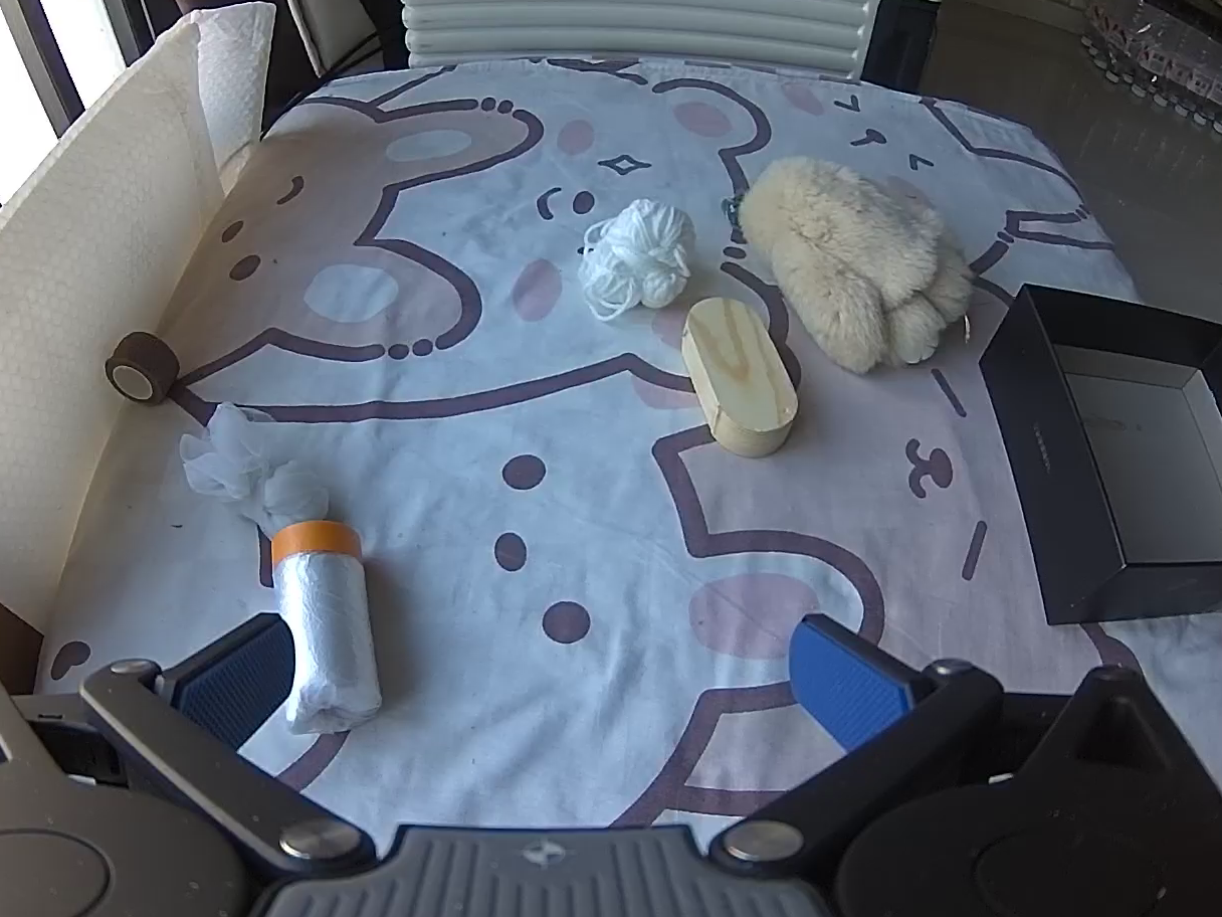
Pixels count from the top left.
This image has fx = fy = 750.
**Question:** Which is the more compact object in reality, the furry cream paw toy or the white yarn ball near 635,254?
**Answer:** the white yarn ball

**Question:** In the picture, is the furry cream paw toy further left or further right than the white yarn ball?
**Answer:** right

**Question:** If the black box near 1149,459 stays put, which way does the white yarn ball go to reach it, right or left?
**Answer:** right

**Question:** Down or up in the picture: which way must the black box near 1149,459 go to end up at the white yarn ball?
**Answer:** up

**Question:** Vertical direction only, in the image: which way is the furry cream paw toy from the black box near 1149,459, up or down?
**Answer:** up

